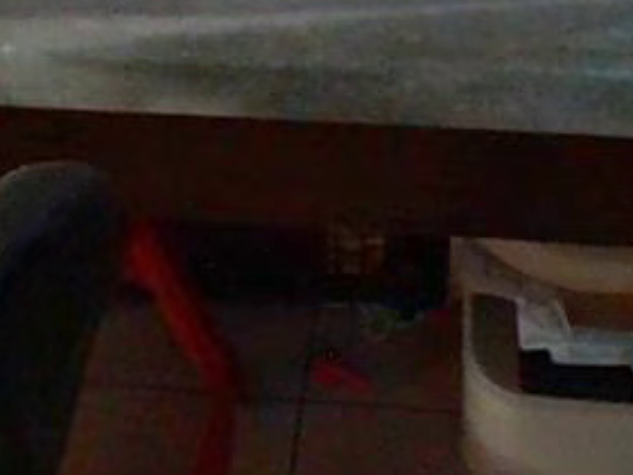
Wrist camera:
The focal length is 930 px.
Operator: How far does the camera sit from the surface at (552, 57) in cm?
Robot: 17.0 cm
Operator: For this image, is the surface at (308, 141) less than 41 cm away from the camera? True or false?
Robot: true
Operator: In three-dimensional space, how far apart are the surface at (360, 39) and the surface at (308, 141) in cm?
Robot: 2.3 cm
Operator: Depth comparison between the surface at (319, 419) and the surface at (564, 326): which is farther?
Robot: the surface at (319, 419)
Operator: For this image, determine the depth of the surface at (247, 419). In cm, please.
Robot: 92.7 cm
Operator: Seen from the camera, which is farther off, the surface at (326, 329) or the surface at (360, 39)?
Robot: the surface at (326, 329)
